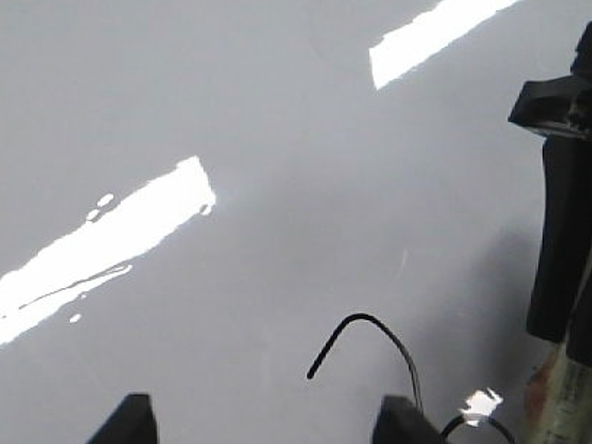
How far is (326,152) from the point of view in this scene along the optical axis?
0.339 m

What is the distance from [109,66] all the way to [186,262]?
4.24 inches

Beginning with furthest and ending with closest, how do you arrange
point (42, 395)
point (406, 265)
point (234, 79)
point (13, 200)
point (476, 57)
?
point (476, 57)
point (234, 79)
point (406, 265)
point (13, 200)
point (42, 395)

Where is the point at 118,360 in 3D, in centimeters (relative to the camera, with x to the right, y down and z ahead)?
(-6.5, 5.1, 26.1)

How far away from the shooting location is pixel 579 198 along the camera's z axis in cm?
24.7

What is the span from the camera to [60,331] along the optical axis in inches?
10.25

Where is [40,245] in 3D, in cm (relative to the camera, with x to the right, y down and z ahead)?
(-10.0, 0.9, 27.6)

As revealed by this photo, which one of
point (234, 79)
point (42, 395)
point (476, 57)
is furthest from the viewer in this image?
point (476, 57)

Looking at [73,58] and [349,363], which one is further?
[73,58]

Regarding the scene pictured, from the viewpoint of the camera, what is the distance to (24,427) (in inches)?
9.46

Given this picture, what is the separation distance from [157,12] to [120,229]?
5.07 inches

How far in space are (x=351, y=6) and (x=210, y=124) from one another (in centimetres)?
12.5

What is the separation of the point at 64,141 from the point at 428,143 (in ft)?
0.570

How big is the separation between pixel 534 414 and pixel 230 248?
0.431 feet

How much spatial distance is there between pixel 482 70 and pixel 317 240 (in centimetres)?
15.9

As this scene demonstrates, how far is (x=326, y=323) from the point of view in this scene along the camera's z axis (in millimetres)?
291

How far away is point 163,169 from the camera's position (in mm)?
309

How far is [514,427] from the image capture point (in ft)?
0.946

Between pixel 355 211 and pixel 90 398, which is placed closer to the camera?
pixel 90 398

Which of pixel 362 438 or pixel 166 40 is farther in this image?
pixel 166 40

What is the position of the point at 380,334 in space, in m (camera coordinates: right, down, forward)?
(0.035, 0.046, 0.295)

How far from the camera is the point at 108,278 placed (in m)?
0.276

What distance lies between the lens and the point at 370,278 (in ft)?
1.010
